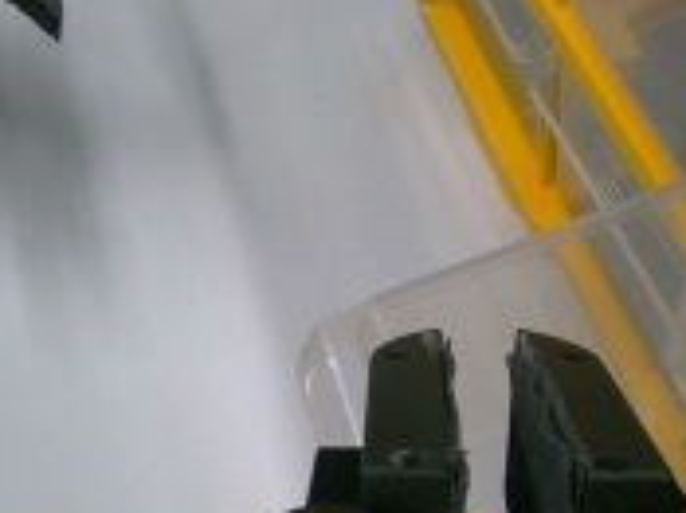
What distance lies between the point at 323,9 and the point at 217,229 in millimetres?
143

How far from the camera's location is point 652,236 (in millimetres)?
150

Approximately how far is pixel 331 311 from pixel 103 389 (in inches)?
4.05

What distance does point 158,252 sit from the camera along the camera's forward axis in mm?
402

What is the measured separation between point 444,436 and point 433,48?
381 mm

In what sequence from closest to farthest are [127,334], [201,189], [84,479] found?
1. [84,479]
2. [127,334]
3. [201,189]

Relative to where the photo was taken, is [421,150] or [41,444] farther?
[421,150]

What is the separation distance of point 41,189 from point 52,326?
8.0cm

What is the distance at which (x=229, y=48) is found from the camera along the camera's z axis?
1.523 feet

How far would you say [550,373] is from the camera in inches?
3.66

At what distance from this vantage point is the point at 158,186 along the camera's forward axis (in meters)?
0.423

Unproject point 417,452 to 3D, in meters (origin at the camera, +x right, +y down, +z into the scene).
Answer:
(0.007, 0.019, 0.079)

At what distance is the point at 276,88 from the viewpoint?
0.445 meters

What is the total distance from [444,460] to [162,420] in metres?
0.294

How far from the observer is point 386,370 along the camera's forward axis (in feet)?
0.323

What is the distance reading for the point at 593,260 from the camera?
0.150 m

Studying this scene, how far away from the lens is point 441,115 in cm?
41.8

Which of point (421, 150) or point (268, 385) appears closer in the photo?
point (268, 385)

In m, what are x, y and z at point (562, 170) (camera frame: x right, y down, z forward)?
(0.086, -0.033, 0.334)

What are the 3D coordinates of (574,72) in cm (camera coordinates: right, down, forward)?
(7.4, -5.8, 27.4)

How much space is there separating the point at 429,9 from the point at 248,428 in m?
0.219

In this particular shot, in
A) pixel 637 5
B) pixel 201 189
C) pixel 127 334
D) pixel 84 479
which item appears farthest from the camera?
pixel 201 189

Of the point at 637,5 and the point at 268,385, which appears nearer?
the point at 637,5
